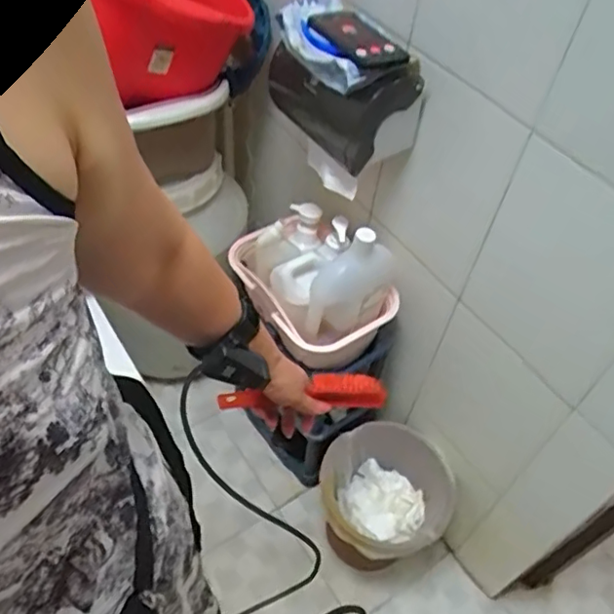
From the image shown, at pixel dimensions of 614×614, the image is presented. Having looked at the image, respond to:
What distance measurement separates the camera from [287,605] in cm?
126.1

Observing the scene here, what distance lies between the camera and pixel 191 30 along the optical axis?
3.102 feet

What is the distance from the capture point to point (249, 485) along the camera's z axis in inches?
55.70

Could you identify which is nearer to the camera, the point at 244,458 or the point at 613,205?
the point at 613,205

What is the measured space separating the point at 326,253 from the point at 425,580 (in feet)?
2.656

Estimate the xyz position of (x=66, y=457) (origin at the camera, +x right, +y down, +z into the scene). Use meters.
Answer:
(-0.111, 0.070, 0.276)

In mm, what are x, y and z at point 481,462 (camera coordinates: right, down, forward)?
(319, 284, 1086)

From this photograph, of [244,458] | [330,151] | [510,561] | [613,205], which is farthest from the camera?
[244,458]

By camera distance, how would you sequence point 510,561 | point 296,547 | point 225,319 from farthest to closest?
point 296,547
point 510,561
point 225,319

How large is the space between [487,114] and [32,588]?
720 millimetres

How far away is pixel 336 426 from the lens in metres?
1.267

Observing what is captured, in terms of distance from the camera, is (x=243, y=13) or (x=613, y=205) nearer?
(x=613, y=205)

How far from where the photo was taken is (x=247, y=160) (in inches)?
54.21

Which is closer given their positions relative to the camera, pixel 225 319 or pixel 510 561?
pixel 225 319

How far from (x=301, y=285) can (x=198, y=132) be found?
40.7 cm

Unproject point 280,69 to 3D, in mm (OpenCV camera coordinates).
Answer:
(-41, -361, 905)

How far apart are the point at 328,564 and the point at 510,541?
0.394 meters

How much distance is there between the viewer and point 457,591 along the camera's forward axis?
52.34 inches

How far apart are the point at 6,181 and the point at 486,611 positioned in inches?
54.19

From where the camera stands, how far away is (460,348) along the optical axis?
3.350 ft

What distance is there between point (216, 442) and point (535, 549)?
0.747 meters

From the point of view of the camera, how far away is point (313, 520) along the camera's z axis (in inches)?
53.32

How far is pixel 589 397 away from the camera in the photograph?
0.850 m
